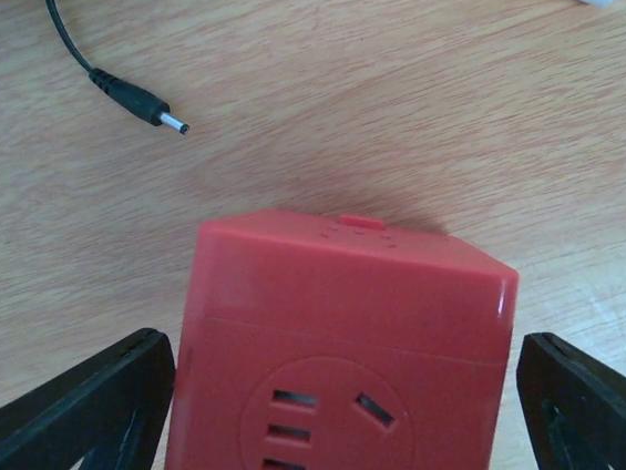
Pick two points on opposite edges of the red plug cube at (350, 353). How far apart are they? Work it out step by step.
Physical span ≈ 5.6 cm
Edges: (182, 333), (505, 372)
Span in pixels = √((505 − 182)² + (372 − 333)²) = 325 px
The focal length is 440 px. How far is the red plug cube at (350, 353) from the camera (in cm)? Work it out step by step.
Depth = focal length × physical span ÷ span in pixels = 440 × 5.6 ÷ 325 = 7.6 cm
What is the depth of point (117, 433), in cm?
7.8
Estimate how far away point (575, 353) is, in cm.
7.8
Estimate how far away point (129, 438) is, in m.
0.080
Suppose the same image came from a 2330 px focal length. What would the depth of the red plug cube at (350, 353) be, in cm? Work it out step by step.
Depth = focal length × physical span ÷ span in pixels = 2330 × 5.6 ÷ 325 = 40.1 cm
